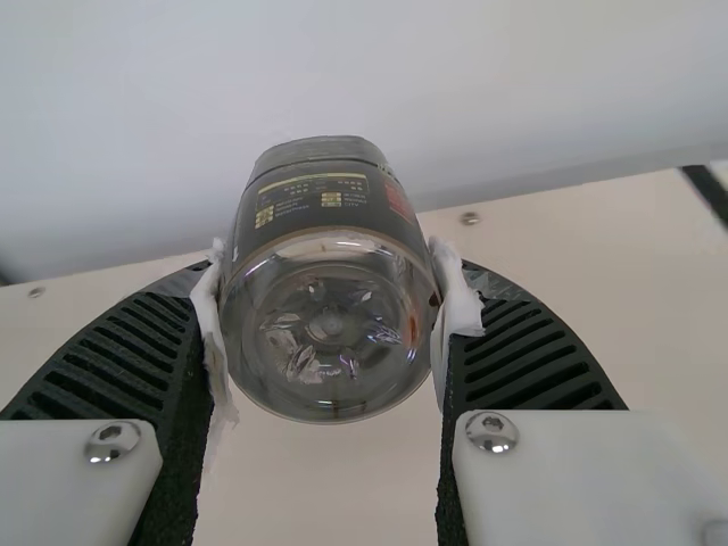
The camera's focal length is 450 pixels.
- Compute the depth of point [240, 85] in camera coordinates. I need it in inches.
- roughly 14.1 in
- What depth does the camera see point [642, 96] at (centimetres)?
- roughly 34.3 cm
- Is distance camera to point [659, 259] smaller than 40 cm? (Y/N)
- Y
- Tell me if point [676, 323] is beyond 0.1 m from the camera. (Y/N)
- Y
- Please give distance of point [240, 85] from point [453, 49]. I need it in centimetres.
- roughly 16.9 cm
